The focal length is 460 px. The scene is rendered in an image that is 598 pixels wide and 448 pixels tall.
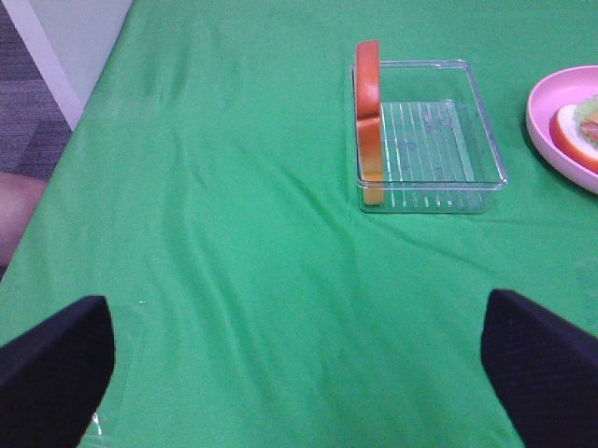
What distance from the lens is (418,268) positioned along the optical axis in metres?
0.413

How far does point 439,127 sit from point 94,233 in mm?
387

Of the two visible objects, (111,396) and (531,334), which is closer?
(531,334)

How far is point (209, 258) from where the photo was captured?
0.429 m

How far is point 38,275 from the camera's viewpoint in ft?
1.391

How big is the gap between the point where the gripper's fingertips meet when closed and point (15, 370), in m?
0.063

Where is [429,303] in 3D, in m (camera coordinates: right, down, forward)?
(0.112, 0.085, 0.391)

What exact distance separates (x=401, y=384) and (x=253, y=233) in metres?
0.187

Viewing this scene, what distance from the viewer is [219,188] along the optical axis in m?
0.484

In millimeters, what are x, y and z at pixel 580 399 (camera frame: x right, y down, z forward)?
(51, 35, 84)

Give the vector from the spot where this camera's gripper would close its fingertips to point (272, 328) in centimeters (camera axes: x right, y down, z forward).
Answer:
(-2.1, 7.2, 26.2)

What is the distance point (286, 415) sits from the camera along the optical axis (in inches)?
13.36

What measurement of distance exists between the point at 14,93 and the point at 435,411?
2.133 m

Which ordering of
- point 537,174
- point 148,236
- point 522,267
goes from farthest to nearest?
point 537,174
point 148,236
point 522,267

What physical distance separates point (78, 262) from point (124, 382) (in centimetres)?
13.0

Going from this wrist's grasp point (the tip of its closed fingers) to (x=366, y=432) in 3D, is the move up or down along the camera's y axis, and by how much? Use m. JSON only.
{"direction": "down", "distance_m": 0.131}

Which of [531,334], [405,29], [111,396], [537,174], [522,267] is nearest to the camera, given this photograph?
[531,334]

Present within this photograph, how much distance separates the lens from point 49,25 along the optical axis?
0.500 m

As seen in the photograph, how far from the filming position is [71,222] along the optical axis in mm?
462

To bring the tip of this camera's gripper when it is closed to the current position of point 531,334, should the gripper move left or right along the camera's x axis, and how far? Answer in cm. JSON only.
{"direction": "right", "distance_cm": 5.0}

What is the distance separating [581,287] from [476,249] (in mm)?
88

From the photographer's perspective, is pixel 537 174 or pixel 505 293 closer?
pixel 505 293

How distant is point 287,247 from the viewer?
0.433 meters

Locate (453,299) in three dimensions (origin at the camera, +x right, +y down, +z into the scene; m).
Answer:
(0.133, 0.081, 0.394)

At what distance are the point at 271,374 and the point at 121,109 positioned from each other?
0.382 metres

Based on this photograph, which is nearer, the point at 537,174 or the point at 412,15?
the point at 537,174

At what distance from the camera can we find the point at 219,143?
0.528 metres
